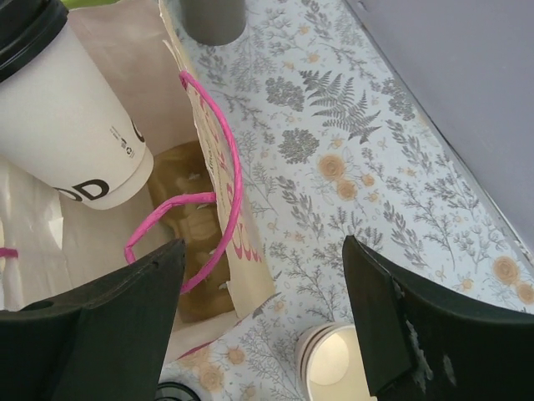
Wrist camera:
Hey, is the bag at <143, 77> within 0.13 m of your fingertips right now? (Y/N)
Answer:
N
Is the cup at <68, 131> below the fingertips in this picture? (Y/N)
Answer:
N
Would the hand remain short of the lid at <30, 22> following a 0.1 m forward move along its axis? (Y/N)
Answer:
N
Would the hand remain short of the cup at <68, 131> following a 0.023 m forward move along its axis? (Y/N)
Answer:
Y
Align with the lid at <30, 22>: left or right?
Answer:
left
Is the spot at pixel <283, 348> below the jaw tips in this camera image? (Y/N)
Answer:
Y
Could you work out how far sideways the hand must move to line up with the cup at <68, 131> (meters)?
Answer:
0.105 m left
